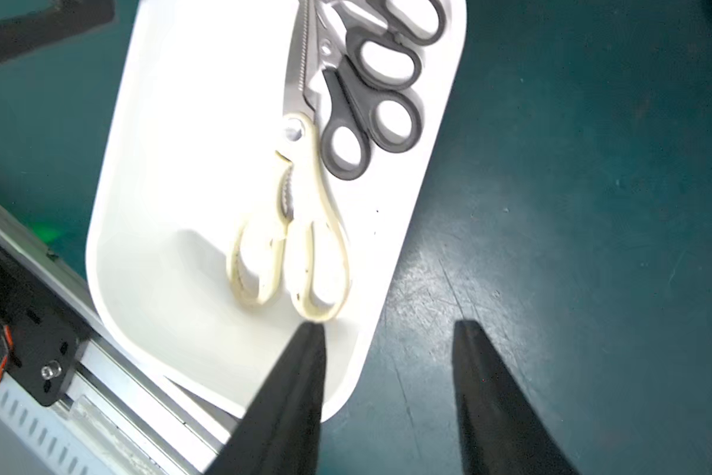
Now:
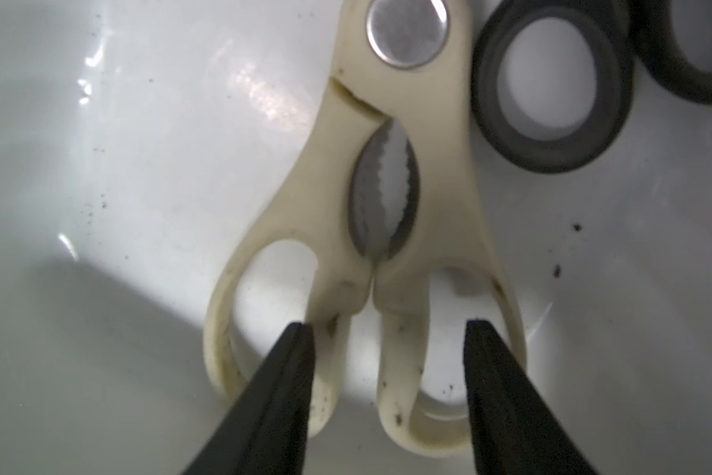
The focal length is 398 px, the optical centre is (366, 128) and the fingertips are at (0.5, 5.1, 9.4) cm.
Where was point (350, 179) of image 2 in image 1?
[280, 187]
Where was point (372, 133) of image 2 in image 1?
[288, 168]
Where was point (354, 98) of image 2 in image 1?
[281, 155]
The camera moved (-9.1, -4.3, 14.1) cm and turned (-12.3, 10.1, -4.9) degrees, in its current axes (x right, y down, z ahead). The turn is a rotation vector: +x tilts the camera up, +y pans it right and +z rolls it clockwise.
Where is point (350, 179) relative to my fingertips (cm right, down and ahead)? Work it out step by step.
Same point in image 1: (280, 187)
Lens distortion: small
Without the rotation = (280, 187) rotated by (12.3, -10.1, 4.9) degrees = (202, 91)
Disparity in x = 202 - 350 = -148 px
Pixels from centre = 202 - 366 = -164 px
Depth = (focal length · move right - pixels from centre · move ahead) / disparity = (398 · (-9.1) - (-164) · 14.1) / (-148) = (-3621.8 - (-2312.4)) / (-148) = -1309.4 / (-148) = 8.8 cm
Right of the camera = (x - centre x) · depth / focal length = (350 - 366) · 8.8 / 398 = -0.4 cm
Down from the camera = (y - centre y) · depth / focal length = (179 - 128) · 8.8 / 398 = 1.1 cm
From the fingertips = (right, down, depth) - fingertips = (-0.4, 1.1, 8.8) - (0.5, 5.1, 9.4) = (-0.9, -4.0, -0.6) cm
Is that point where the fingertips would close? no
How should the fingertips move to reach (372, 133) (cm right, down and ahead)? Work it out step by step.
Same point in image 1: (288, 168)
Lens distortion: small
Without the rotation = (288, 168) rotated by (12.3, -10.1, 4.9) degrees = (212, 72)
Disparity in x = 212 - 372 = -160 px
Pixels from centre = 212 - 366 = -154 px
Depth = (focal length · move right - pixels from centre · move ahead) / disparity = (398 · (-9.1) - (-154) · 14.1) / (-160) = (-3621.8 - (-2171.4)) / (-160) = -1450.4 / (-160) = 9.1 cm
Right of the camera = (x - centre x) · depth / focal length = (372 - 366) · 9.1 / 398 = 0.1 cm
Down from the camera = (y - centre y) · depth / focal length = (133 - 128) · 9.1 / 398 = 0.1 cm
From the fingertips = (right, down, depth) - fingertips = (0.1, 0.1, 9.1) - (0.5, 5.1, 9.4) = (-0.4, -5.0, -0.3) cm
Is that point where the fingertips would close? no
